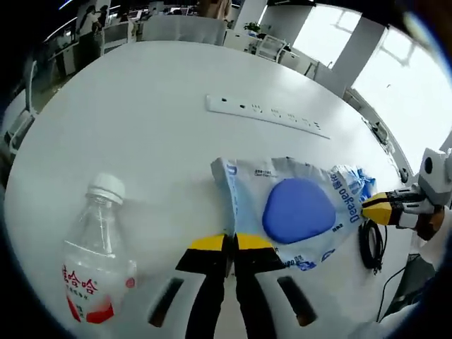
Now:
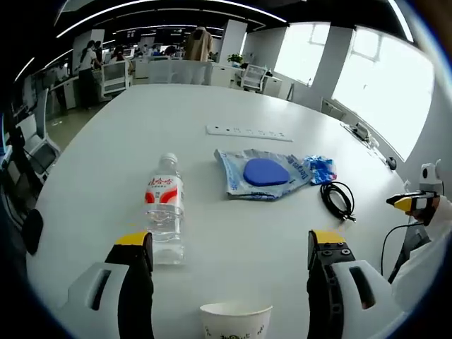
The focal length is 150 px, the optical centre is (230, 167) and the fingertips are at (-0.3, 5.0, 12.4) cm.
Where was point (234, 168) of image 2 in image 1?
[248, 202]
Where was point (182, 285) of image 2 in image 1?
out of view
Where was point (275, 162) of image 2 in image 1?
[318, 185]
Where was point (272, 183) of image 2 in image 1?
[309, 235]
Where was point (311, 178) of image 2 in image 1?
[361, 219]
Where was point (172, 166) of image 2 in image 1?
[109, 212]
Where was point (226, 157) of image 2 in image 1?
[235, 174]
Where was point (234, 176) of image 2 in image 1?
[242, 223]
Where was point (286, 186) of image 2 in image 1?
[329, 240]
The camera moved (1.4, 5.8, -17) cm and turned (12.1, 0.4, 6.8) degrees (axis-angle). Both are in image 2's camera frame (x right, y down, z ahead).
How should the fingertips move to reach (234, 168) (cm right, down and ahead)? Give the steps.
Same point in image 1: (248, 202)
Lens distortion: small
Corrected for the turn = (248, 202) rotated by (-12.1, -0.4, -6.8) degrees = (255, 235)
Shift in y = 235 − 168 = 67 px
Pixels from centre = 235 − 167 = 68 px
Depth = (focal length × move down − pixels from centre × move ahead) / shift = (150 × 5.8 − 68 × (-17)) / 67 = (870 − (-1156)) / 67 = 2026 / 67 = 30.2 cm
Right of the camera = (x − centre x) × depth / focal length = (234 − 230) × 30.2 / 150 = 0.8 cm
Down from the camera = (y − centre y) × depth / focal length = (168 − 167) × 30.2 / 150 = 0.2 cm
From the fingertips = (right, down, depth) − fingertips = (0.8, 0.2, 30.2) − (-0.3, 5.0, 12.4) = (1.1, -4.8, 17.8) cm
Between the fingers? no
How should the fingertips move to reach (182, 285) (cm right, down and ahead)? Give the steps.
Same point in image 1: out of view, so can't triangulate
Estimated depth ≈ 13.5 cm
Right of the camera ≈ -5.9 cm
Down from the camera ≈ 14.6 cm
From the fingertips = (right, down, depth) − fingertips = (-5.9, 14.6, 13.5) − (-0.3, 5.0, 12.4) = (-5.6, 9.6, 1.1) cm
Between the fingers? no
